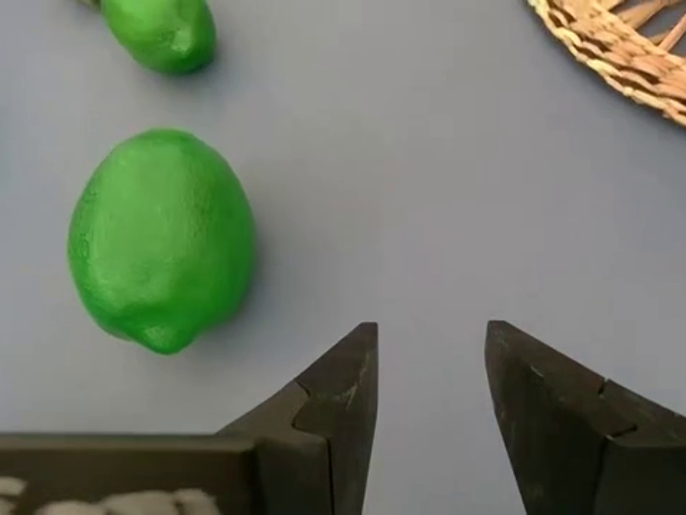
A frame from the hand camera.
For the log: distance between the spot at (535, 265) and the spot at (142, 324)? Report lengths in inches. Straight line: 5.9 inches.
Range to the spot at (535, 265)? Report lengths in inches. The depth is 7.1 inches.
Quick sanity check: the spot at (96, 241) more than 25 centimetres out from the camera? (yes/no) No.
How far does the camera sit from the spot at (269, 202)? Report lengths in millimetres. 225 millimetres from the camera.
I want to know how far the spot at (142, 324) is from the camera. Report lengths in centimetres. About 17.0 centimetres.
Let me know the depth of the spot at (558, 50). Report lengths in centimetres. Estimated at 21.2 centimetres.
